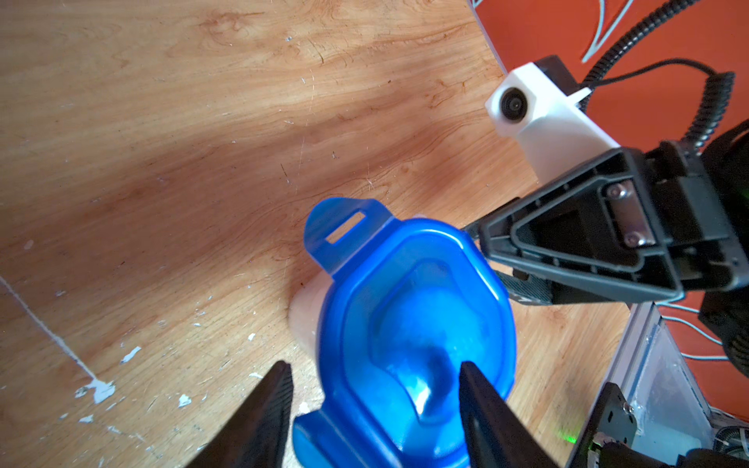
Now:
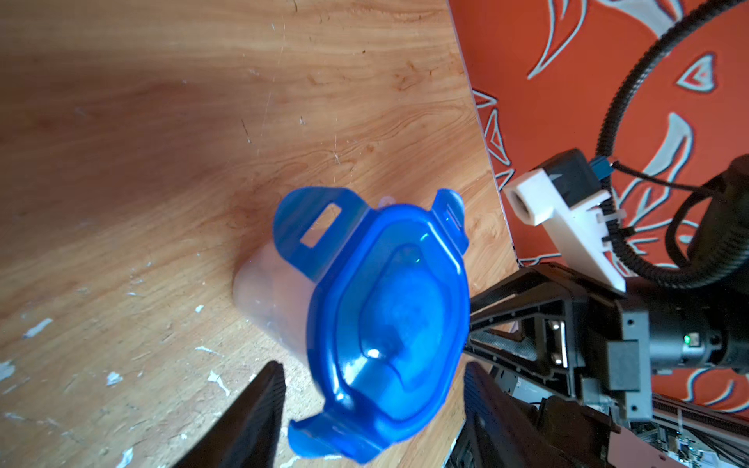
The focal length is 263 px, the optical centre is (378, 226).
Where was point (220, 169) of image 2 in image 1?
[264, 209]
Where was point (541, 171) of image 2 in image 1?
moved
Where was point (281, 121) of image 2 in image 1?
[315, 159]
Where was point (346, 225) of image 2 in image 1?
moved
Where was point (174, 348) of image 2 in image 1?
[231, 374]
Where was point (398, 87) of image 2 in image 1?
[429, 105]
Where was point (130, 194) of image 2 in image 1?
[194, 239]
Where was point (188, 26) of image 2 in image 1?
[235, 98]
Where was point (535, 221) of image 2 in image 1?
moved
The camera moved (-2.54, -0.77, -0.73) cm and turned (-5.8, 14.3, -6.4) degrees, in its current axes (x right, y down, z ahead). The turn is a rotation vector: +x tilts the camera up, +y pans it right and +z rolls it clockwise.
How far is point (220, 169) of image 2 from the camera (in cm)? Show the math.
Match in image 1: (264, 209)
Lens distortion: small
Without the rotation = (264, 209) rotated by (5.8, -14.3, 6.4) degrees = (177, 158)
Shift in x = 177 - 220 = -43 px
Pixels from centre = 177 - 378 = -201 px
Depth = (focal length · move right - pixels from centre · move ahead) / shift = (263 · (-2.54) - (-201) · (-0.73)) / (-43) = (-668.02 - 146.73) / (-43) = -814.75 / (-43) = 18.9 cm
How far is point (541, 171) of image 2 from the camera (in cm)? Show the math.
Match in image 1: it moved, so can't triangulate
Depth by eye ≈ 18.5 cm
